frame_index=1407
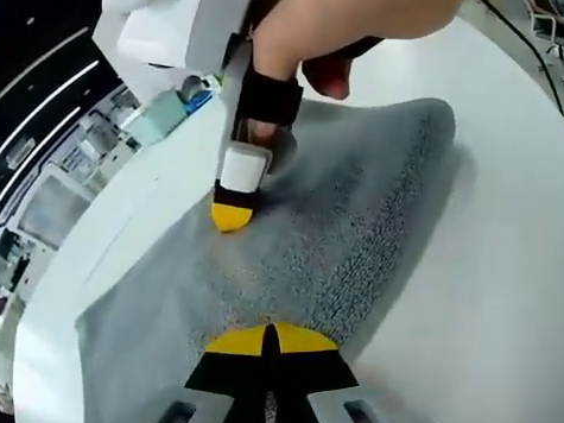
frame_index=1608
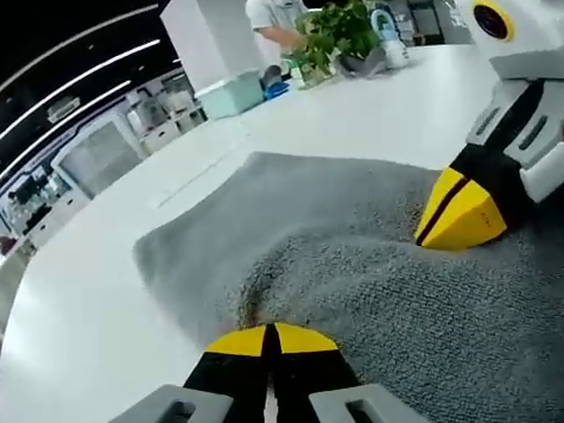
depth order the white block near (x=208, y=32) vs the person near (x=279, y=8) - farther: white block
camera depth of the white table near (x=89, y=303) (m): 0.211
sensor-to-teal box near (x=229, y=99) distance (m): 0.790
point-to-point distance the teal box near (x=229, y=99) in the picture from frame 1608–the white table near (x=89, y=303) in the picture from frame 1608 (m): 0.759
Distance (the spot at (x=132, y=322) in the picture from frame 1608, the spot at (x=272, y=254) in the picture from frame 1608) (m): 0.138
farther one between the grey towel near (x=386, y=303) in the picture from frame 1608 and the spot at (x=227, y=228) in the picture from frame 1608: spot at (x=227, y=228) in the picture from frame 1608
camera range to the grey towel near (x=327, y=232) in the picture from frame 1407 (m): 0.142
